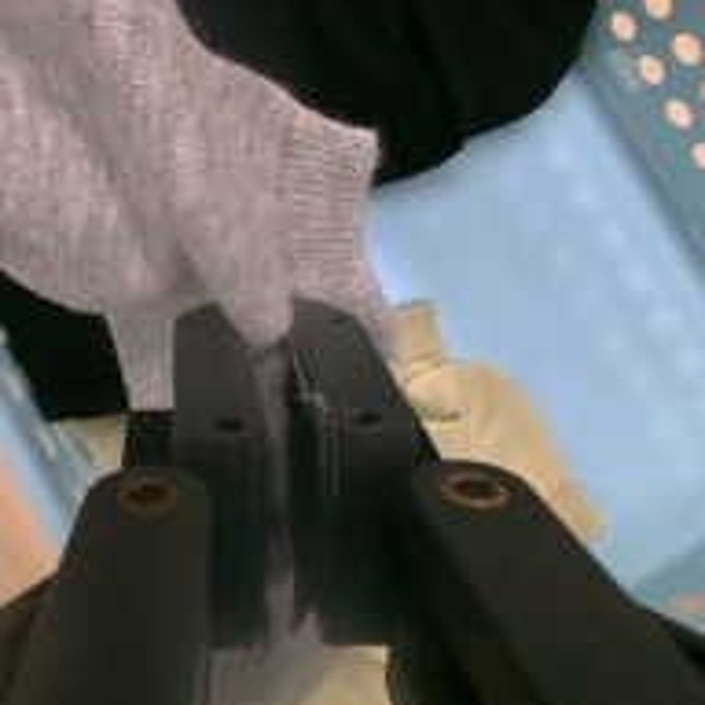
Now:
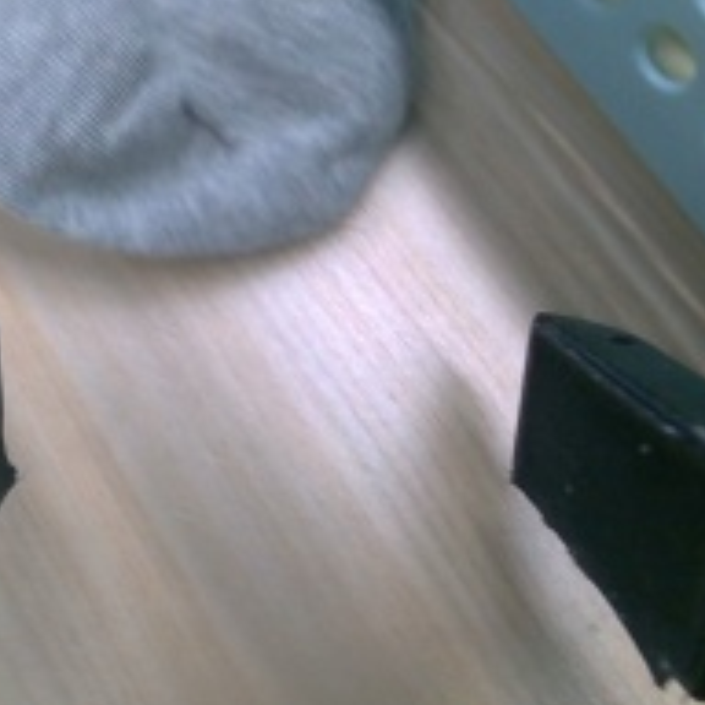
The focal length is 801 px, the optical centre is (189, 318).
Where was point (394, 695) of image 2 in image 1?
out of view
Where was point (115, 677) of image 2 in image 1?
out of view
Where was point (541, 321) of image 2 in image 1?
on the gripper
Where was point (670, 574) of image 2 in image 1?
on the gripper
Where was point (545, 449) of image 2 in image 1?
on the gripper
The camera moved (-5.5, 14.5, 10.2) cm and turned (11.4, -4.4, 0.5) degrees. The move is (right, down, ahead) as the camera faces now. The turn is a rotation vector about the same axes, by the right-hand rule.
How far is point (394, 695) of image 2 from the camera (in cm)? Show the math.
Match in image 1: out of view, so can't triangulate
Estimated depth ≈ 11.2 cm
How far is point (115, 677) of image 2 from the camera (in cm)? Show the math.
Match in image 1: out of view, so can't triangulate
Estimated depth ≈ 11.6 cm
